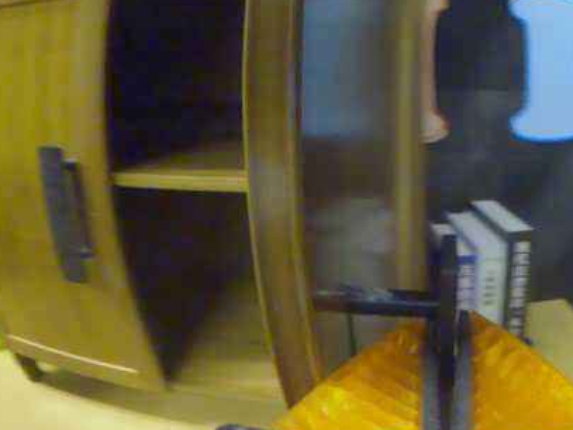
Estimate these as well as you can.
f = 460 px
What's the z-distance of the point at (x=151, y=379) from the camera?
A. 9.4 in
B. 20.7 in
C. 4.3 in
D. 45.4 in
B. 20.7 in
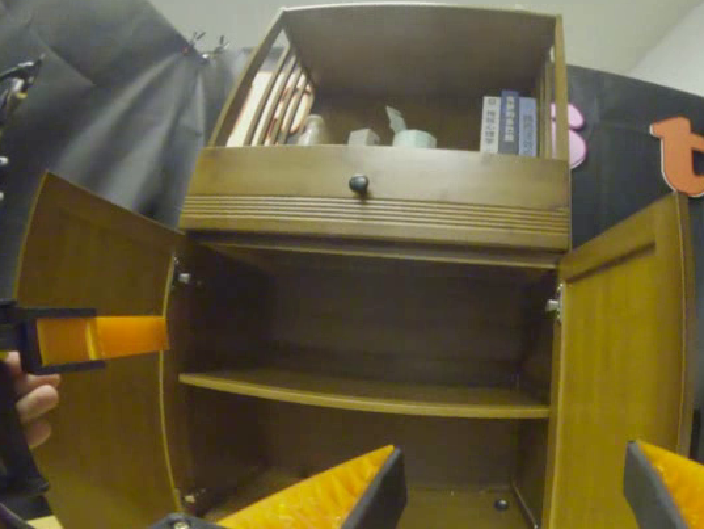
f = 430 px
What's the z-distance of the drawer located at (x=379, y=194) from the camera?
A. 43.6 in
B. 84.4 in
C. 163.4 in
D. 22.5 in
D. 22.5 in
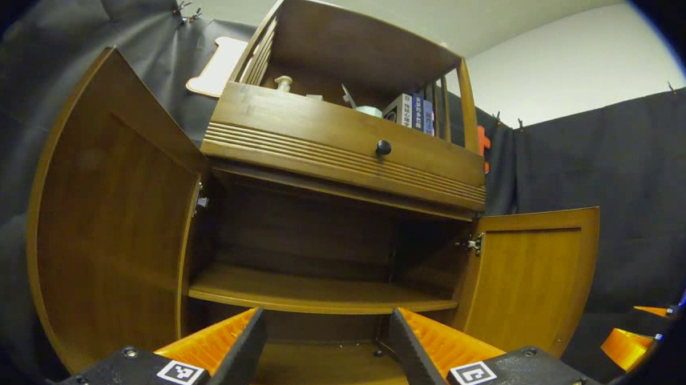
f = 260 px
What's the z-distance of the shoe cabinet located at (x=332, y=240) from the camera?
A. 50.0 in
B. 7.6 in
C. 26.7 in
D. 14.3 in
C. 26.7 in
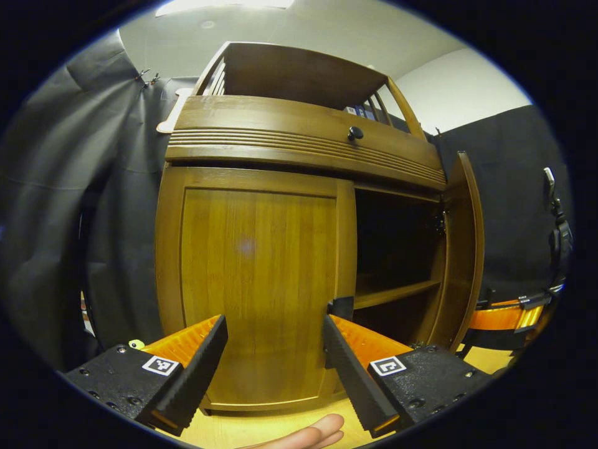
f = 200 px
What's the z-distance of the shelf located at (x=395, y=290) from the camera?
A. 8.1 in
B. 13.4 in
B. 13.4 in
